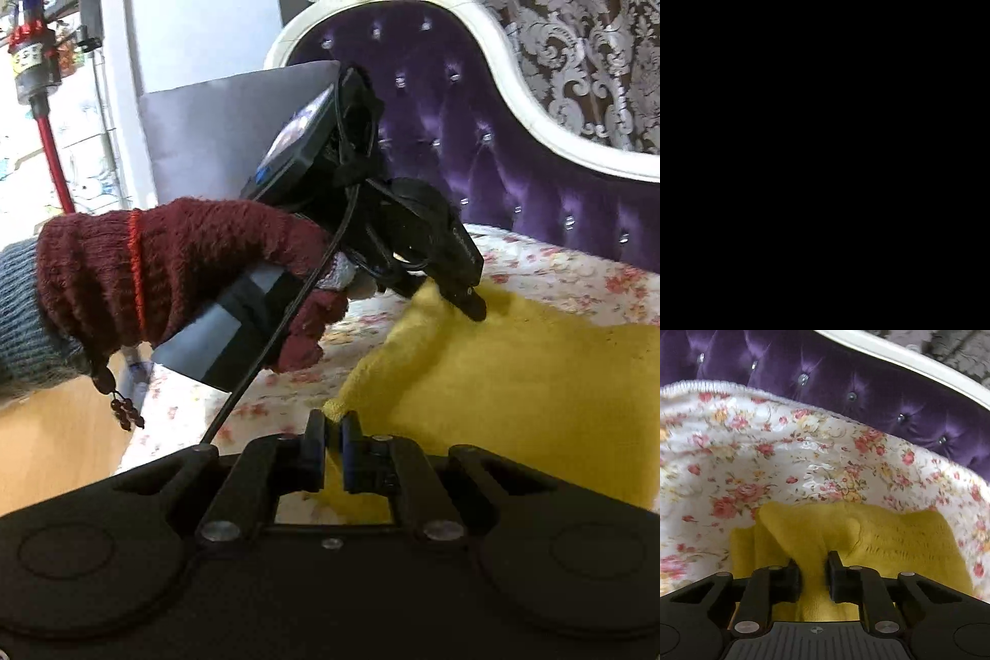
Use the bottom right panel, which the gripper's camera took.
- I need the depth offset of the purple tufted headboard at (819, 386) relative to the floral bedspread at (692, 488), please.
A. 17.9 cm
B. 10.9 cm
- A
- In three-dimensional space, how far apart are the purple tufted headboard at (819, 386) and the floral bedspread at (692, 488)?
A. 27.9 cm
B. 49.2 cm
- A
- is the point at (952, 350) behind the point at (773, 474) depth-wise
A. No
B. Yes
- B
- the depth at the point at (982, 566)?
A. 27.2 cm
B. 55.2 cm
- A
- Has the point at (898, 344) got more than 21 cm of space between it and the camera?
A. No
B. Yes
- B
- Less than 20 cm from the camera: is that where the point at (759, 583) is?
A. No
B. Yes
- B
